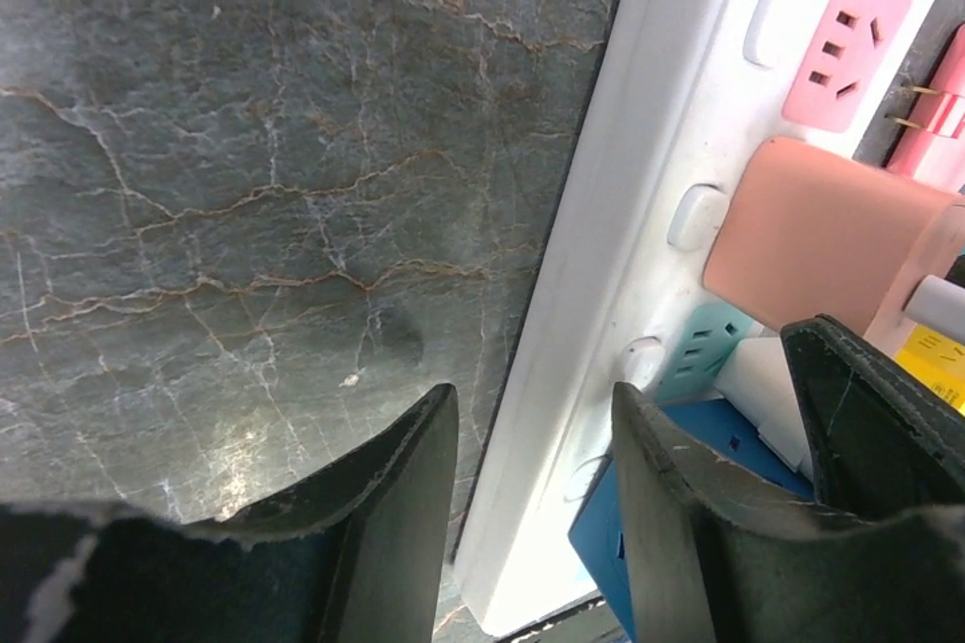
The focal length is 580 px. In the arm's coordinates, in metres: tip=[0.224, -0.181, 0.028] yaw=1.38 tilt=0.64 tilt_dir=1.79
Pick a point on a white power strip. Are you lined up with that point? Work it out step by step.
White power strip: at (682, 117)
Spot straight below the gripper: (488, 351)
Offset right in the picture ≈ 0.031 m
Offset up in the picture ≈ 0.068 m
Picture right, in the arm's axes = (cos(yaw), sin(yaw)) = (cos(1.38), sin(1.38)) = (0.190, 0.982)
Picture up, in the arm's axes = (-sin(yaw), cos(yaw)) = (-0.982, 0.190)
Move = offset right × picture right + offset up × picture up = 0.031 × (0.190, 0.982) + 0.068 × (-0.982, 0.190) = (-0.061, 0.043) m
Goal = tip + move = (0.224, -0.181) + (-0.061, 0.043) = (0.163, -0.138) m
Distance to move = √((-0.061)² + 0.043²) = 0.075 m
Lined up (within 0.02 m)? 0.075 ≥ 0.02, so no
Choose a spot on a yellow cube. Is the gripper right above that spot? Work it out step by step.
Yellow cube: at (934, 358)
Spot straight below the gripper: (488, 351)
Offset right in the picture ≈ 0.272 m
Offset up in the picture ≈ -0.111 m
Picture right, in the arm's axes = (cos(yaw), sin(yaw)) = (cos(1.38), sin(1.38)) = (0.190, 0.982)
Picture up, in the arm's axes = (-sin(yaw), cos(yaw)) = (-0.982, 0.190)
Move = offset right × picture right + offset up × picture up = 0.272 × (0.190, 0.982) + (-0.111) × (-0.982, 0.190) = (0.161, 0.246) m
Goal = tip + move = (0.224, -0.181) + (0.161, 0.246) = (0.385, 0.065) m
Distance to move = √(0.161² + 0.246²) = 0.294 m
Lined up (within 0.02 m)? 0.294 ≥ 0.02, so no
